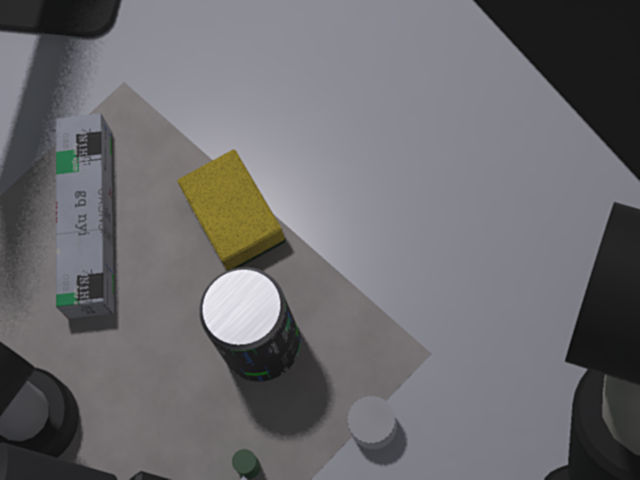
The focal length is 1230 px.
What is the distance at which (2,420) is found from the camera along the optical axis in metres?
1.03

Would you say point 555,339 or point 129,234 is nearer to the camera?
point 555,339

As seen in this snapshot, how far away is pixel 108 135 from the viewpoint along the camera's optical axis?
4.018 feet

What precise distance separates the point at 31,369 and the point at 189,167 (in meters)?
0.30

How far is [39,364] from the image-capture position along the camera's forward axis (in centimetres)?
115.5

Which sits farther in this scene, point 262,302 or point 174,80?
point 174,80

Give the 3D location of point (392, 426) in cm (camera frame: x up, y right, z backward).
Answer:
(-16.2, 6.3, -106.8)

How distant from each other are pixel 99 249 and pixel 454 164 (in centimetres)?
34.8

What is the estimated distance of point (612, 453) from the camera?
507 mm

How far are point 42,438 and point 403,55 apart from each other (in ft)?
1.67

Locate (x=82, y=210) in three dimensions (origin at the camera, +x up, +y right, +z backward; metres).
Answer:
(0.028, -0.226, -1.167)

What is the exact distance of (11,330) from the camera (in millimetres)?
1171

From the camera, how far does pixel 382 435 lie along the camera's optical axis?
3.497 feet

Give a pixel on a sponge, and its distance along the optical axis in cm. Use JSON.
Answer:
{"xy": [232, 210], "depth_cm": 115.3}

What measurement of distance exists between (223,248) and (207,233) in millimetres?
23

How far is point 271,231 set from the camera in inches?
44.92

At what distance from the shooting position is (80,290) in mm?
1137

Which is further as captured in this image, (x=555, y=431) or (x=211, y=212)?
(x=211, y=212)

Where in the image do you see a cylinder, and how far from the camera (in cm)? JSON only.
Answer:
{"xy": [246, 463], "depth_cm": 107.1}
